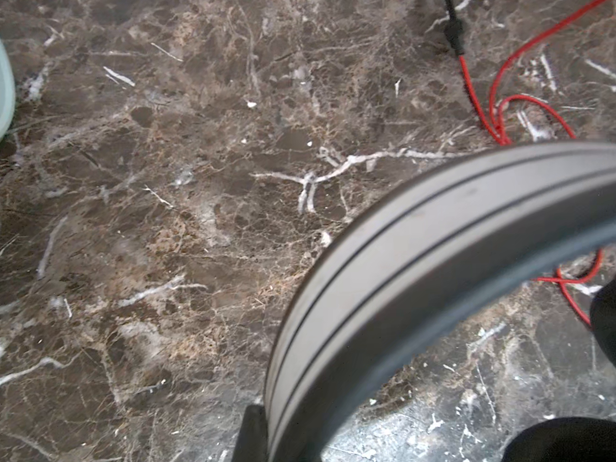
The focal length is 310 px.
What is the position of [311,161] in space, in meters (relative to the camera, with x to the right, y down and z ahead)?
(0.001, -0.053, 0.263)

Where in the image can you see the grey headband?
(434, 237)

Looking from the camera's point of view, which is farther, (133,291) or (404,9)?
(404,9)

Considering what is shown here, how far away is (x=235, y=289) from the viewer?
0.226m

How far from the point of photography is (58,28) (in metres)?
0.227

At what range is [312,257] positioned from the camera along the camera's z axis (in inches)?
9.74

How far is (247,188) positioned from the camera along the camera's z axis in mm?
244

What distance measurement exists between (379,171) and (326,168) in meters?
0.047

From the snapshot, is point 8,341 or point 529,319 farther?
point 529,319

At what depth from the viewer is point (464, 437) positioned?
0.829 feet

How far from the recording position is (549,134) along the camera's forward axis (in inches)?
13.31

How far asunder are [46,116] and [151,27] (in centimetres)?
10.6

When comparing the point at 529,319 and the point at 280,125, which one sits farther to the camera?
the point at 529,319

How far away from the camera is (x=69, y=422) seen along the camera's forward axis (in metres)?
0.180

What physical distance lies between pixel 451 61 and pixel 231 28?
210 millimetres

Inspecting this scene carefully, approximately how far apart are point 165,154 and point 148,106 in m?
0.039

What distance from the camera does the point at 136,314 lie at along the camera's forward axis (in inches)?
8.03

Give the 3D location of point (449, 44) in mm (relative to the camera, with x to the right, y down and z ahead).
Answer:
(134, -168, 328)
